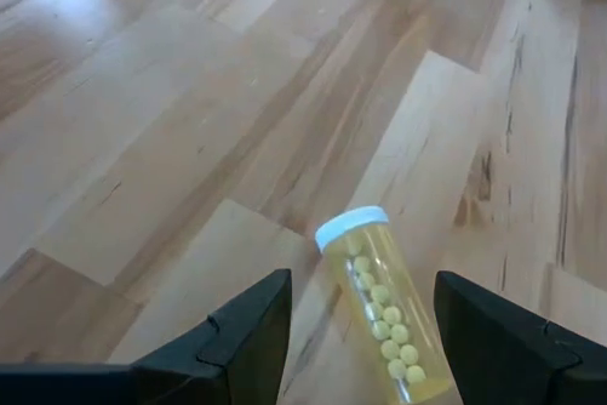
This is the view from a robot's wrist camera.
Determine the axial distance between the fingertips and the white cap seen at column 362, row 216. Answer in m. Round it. 0.03 m in the pointing direction.
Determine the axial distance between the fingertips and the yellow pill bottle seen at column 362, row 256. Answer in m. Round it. 0.03 m in the pointing direction.
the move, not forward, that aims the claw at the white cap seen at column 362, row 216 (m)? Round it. Move 0.00 m to the left and 0.01 m up to align with the white cap seen at column 362, row 216.
